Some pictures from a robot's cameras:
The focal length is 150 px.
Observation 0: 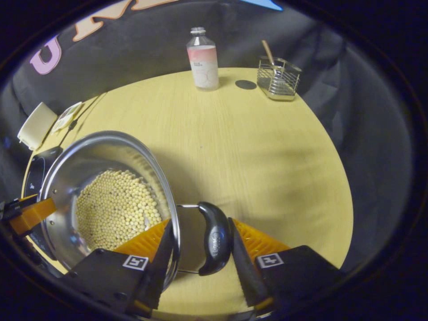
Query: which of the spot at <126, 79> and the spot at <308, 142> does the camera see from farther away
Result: I'd go with the spot at <126, 79>.
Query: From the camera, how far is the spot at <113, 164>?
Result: 0.199 m, roughly.
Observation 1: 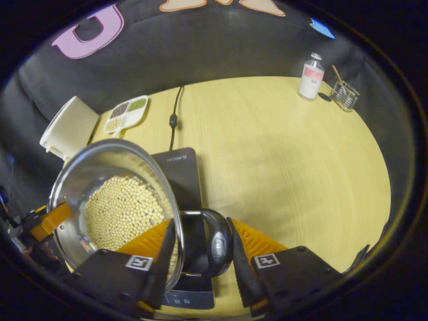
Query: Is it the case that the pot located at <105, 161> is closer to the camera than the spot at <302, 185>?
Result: Yep
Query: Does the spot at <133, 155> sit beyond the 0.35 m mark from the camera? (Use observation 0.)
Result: Nope
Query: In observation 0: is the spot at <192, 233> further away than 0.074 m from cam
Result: Yep
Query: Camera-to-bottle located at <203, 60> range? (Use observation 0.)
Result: It's 0.238 m away.
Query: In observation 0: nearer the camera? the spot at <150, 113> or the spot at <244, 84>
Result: The spot at <150, 113>, it seems.
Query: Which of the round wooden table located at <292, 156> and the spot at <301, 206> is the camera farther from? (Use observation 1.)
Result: It's the round wooden table located at <292, 156>.
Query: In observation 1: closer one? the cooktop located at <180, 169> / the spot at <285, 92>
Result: The nearer one is the cooktop located at <180, 169>.
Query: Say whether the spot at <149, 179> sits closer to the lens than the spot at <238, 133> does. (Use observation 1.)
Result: Yep
